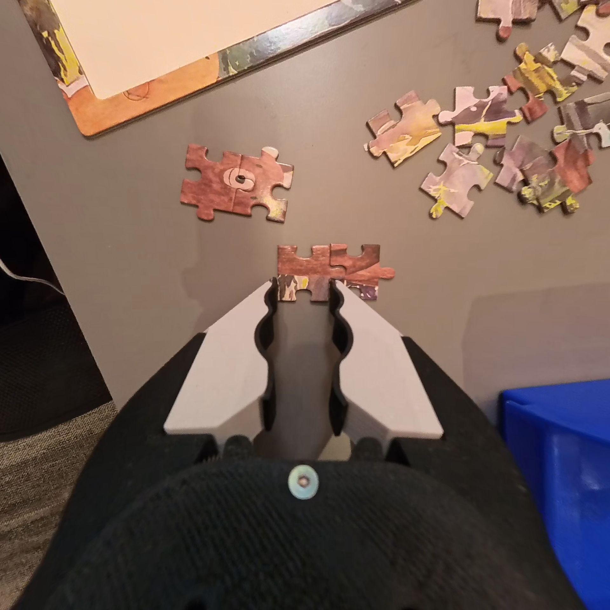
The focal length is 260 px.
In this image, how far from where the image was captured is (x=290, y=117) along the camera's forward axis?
15.1 centimetres

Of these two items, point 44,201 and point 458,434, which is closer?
point 458,434

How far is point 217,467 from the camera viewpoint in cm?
5.2

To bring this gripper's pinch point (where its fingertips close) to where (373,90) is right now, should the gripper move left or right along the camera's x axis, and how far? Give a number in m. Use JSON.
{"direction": "right", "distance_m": 0.041}

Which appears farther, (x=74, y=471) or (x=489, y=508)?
(x=74, y=471)

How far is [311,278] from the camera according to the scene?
0.159 m

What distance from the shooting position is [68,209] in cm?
15.1

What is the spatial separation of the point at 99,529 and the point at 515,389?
0.688 ft

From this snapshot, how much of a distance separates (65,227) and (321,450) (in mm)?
208

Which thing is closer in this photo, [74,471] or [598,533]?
[598,533]

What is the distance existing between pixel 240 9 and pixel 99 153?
11.5cm

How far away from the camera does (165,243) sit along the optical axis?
6.08 inches

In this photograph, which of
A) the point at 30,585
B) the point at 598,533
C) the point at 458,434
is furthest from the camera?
the point at 598,533

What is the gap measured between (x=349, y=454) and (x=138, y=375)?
145mm

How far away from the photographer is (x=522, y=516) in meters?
0.049

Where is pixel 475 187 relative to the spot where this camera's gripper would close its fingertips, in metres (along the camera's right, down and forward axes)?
(0.105, -0.058, 0.006)

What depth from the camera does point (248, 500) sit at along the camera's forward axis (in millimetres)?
47

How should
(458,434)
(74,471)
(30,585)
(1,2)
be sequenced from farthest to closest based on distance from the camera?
(74,471)
(1,2)
(458,434)
(30,585)

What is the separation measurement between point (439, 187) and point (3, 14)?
0.264 metres

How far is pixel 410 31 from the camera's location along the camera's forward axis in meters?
0.149

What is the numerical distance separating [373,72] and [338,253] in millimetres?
108

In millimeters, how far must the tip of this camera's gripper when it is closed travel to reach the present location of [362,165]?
78

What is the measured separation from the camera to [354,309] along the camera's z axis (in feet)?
0.351

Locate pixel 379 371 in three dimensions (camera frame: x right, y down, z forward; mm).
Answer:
(23, 20, 78)

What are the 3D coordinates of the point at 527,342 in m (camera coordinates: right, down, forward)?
(0.145, 0.025, 0.167)

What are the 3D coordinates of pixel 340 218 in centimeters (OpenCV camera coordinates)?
(2.2, -5.3, 15.7)

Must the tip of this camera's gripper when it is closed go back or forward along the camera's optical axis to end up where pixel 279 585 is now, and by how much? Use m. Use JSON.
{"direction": "back", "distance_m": 0.114}
